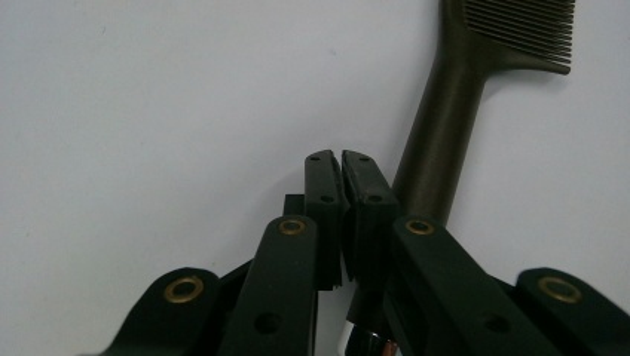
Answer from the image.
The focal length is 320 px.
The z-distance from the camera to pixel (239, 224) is 12 centimeters.
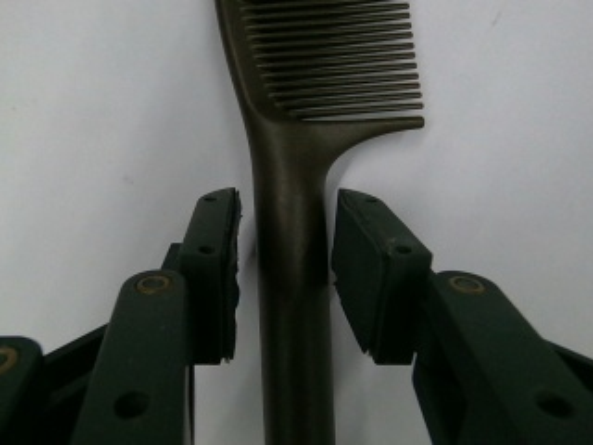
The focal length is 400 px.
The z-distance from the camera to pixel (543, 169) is 11 centimeters.
